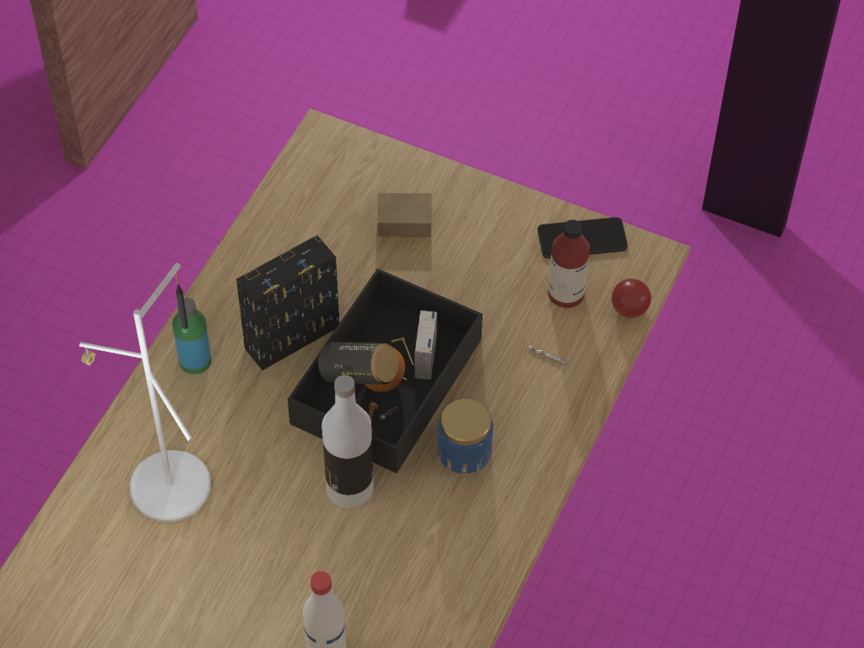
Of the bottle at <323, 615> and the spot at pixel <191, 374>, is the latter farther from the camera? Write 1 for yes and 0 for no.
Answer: 1
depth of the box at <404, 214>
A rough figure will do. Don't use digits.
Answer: three hundred fifty centimetres
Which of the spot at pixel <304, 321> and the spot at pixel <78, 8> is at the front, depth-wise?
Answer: the spot at pixel <304, 321>
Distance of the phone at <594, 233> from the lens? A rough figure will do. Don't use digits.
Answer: three hundred fifty-one centimetres
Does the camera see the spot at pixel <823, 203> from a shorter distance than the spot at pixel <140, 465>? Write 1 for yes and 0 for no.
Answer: 0
